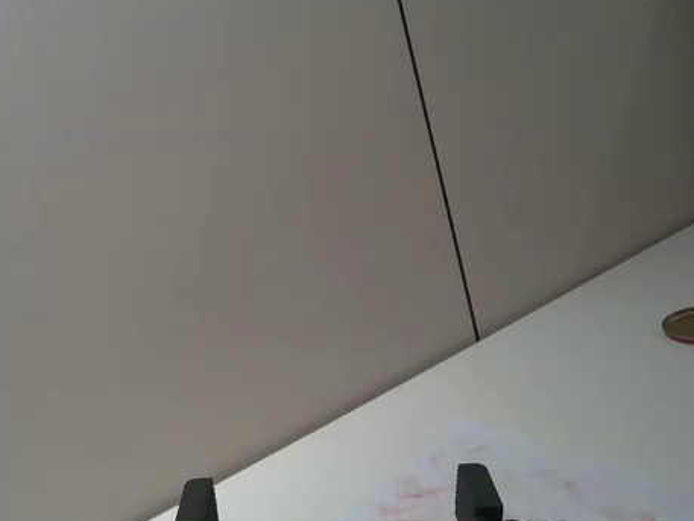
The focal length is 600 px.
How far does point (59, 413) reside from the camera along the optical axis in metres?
0.421

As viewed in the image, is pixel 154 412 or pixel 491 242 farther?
pixel 491 242

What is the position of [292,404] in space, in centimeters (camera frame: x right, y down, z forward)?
(-4.9, 12.7, 52.1)

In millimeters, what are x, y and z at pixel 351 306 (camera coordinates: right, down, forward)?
(3, 42, 545)

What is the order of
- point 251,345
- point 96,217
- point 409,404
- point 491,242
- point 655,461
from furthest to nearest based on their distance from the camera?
point 491,242 → point 409,404 → point 251,345 → point 96,217 → point 655,461

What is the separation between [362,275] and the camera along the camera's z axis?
0.547m

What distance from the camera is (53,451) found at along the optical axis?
420mm

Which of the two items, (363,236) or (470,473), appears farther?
(363,236)

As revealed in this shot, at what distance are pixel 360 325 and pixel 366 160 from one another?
0.490 ft

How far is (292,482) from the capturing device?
459 millimetres

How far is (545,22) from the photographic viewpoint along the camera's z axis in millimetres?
631

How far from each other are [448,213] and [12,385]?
1.338 ft

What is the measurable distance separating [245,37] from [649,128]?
50.1 centimetres

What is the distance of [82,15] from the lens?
41.0cm

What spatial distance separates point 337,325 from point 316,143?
161mm

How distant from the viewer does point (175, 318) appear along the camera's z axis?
46.1cm

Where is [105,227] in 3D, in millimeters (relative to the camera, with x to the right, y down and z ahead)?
(-177, -25, 429)

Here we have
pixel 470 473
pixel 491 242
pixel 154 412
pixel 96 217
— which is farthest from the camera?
pixel 491 242

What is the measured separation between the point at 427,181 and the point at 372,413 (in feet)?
0.727

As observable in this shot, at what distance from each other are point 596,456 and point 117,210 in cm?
37.9

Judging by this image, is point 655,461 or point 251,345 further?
point 251,345

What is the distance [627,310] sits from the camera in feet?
1.990

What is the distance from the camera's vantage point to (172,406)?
0.465m
